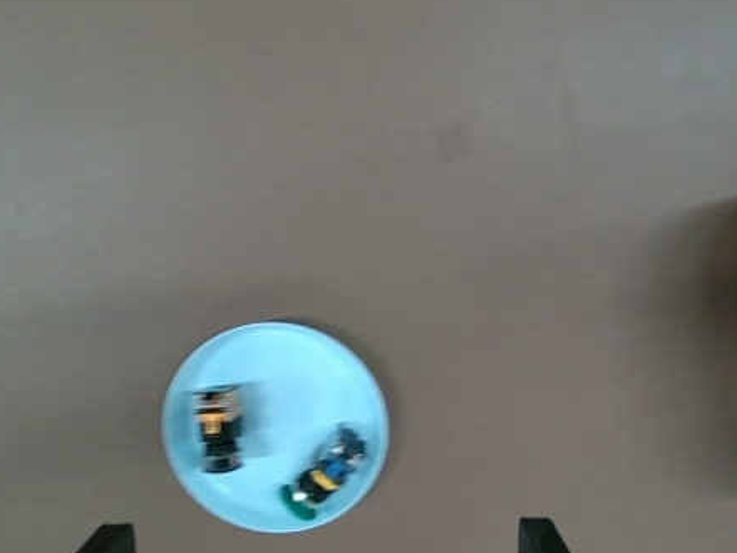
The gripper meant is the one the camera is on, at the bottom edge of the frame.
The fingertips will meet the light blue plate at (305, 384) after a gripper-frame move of 4.6cm left, 5.0cm down and 38.0cm forward.
